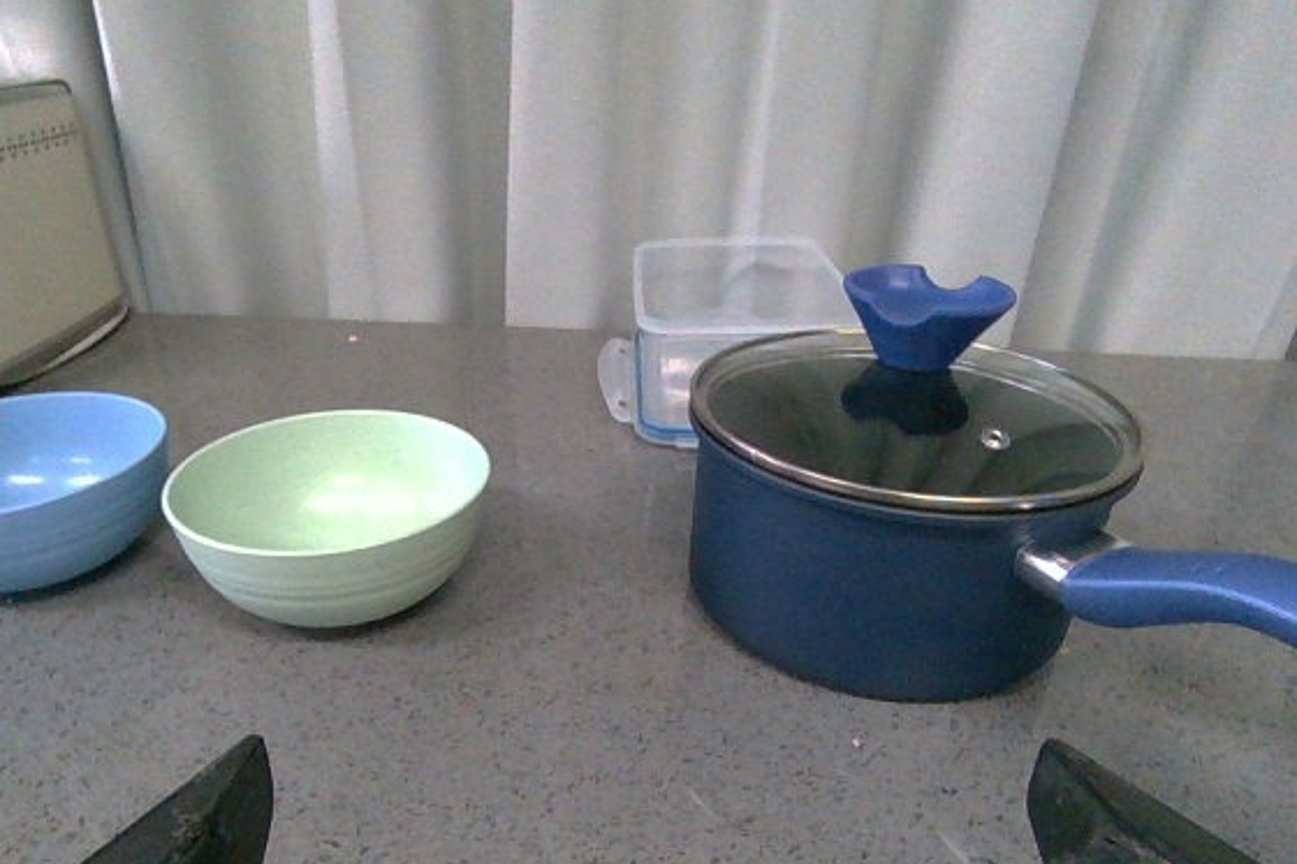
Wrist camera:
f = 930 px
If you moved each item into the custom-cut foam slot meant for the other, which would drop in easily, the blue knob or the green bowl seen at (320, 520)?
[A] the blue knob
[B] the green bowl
A
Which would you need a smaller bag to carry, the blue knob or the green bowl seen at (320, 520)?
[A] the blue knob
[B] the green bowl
A
